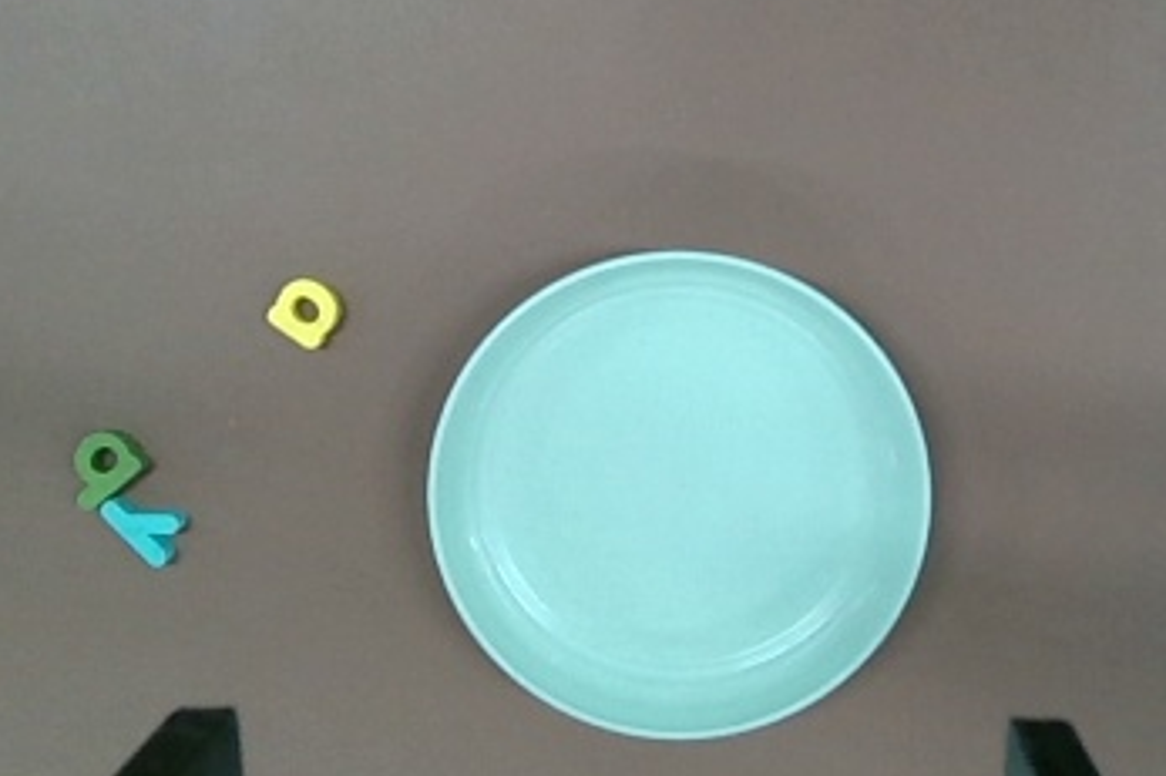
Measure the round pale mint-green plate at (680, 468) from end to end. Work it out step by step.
True size ≈ 20.0 cm
Opposite edges: (431, 495), (929, 495)
Size in the image = 929 - 431 = 498 px
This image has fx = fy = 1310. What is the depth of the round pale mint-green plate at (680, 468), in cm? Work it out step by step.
Depth = focal length · true size / size in the image = 1310 · 20.0 / 498 = 52.6 cm
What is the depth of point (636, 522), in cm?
53.9
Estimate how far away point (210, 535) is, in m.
0.55
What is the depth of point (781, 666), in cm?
54.0
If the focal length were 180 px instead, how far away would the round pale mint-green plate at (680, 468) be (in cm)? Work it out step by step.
Depth = focal length · true size / size in the image = 180 · 20.0 / 498 = 7.2 cm
